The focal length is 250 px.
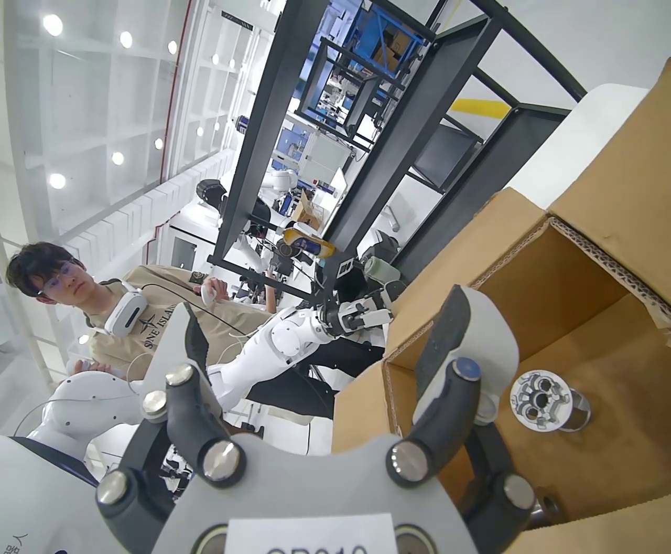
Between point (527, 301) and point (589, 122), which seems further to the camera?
point (589, 122)

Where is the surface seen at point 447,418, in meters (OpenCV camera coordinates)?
(0.030, 0.036, 0.062)

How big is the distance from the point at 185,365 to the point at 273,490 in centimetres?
4.6

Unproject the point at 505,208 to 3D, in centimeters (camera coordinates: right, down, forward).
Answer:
(17.9, -6.8, 24.9)

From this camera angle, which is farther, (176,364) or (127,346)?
(127,346)

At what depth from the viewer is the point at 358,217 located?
0.684 metres

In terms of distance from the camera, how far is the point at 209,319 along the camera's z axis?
86.1 centimetres

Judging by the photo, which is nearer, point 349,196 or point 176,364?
point 176,364

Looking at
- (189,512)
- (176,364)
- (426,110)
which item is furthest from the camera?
(426,110)

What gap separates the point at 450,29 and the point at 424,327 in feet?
2.354

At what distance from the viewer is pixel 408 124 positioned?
0.604 metres

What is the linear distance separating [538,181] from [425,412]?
1.612 ft

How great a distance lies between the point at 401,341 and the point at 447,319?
233 mm

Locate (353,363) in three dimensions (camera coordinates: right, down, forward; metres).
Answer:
(0.099, 0.376, 1.066)

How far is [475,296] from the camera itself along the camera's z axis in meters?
0.089

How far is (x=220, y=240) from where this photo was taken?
0.673 metres

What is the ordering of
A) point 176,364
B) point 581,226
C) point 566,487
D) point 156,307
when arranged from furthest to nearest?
point 156,307
point 566,487
point 581,226
point 176,364

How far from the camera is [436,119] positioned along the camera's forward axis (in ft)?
1.622

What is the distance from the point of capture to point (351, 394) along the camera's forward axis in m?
0.356

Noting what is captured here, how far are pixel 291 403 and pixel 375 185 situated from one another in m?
0.821

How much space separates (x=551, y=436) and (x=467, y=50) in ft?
2.087

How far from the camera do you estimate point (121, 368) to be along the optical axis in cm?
76.3

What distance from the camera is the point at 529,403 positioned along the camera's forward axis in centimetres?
23.9
